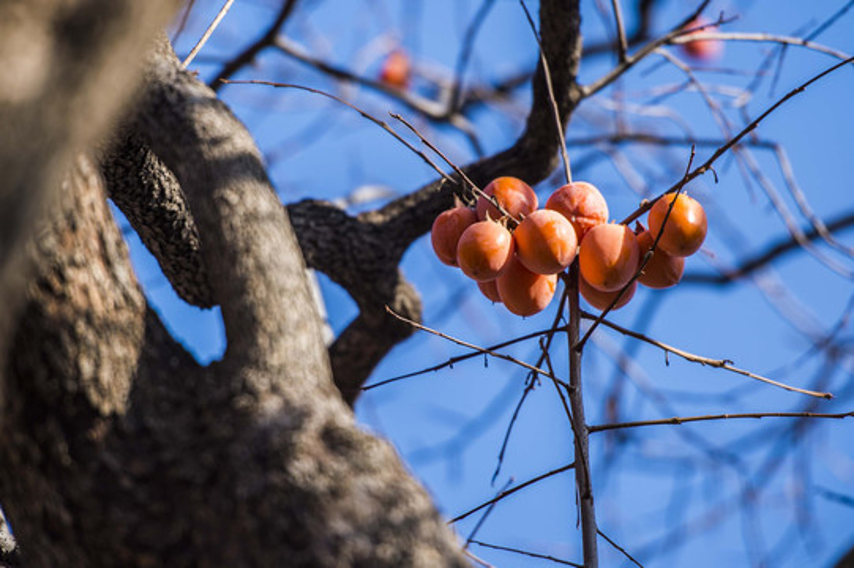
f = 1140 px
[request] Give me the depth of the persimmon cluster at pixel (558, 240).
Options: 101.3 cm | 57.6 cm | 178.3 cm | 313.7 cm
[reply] 101.3 cm
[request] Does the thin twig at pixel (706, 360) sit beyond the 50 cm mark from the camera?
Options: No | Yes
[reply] Yes
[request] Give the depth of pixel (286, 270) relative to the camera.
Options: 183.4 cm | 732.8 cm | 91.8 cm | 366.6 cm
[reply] 91.8 cm
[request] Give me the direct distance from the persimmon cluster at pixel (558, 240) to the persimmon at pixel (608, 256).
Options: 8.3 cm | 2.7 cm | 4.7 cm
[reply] 4.7 cm
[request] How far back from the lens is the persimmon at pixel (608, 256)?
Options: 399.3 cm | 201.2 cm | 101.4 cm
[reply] 101.4 cm
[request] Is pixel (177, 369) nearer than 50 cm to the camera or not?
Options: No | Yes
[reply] No
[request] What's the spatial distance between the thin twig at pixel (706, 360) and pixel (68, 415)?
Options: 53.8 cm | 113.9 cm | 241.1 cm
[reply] 53.8 cm
